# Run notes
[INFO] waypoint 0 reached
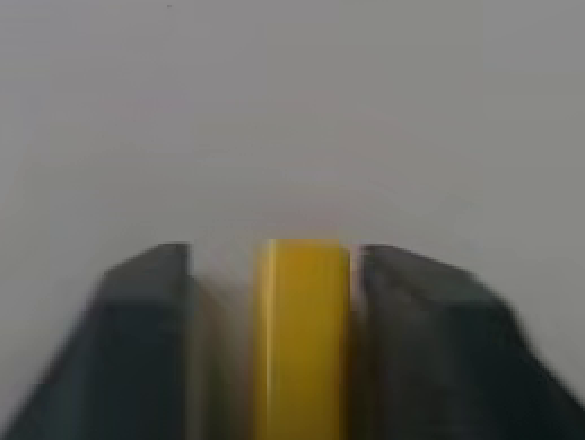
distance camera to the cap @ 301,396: 89 mm.
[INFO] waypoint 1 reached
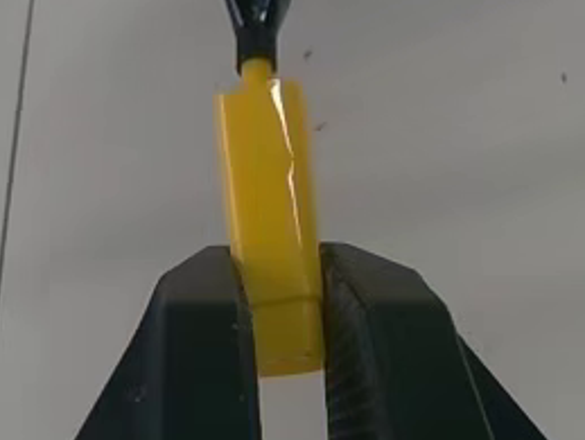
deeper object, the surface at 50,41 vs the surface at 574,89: The surface at 50,41.
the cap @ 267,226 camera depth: 101 mm.
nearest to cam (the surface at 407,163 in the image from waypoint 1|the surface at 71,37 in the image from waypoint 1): The surface at 407,163 in the image from waypoint 1.
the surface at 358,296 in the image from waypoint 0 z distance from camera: 102 mm.
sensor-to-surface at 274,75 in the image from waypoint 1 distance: 114 mm.
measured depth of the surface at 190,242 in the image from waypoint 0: 104 mm.
